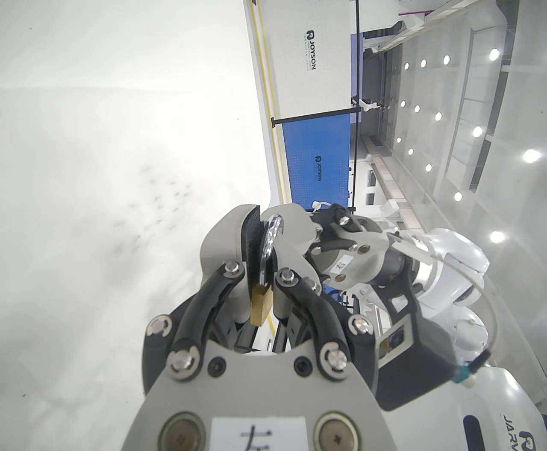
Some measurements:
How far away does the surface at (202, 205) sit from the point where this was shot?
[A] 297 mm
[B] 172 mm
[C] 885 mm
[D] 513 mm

A

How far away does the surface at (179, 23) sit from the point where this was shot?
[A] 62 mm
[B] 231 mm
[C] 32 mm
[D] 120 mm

B

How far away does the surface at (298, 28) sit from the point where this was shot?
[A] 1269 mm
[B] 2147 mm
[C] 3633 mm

B

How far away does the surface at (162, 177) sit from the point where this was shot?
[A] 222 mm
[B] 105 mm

A

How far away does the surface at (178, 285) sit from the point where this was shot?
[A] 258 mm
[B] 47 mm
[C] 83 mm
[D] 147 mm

A

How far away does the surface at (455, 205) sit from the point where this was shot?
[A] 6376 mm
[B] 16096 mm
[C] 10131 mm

A

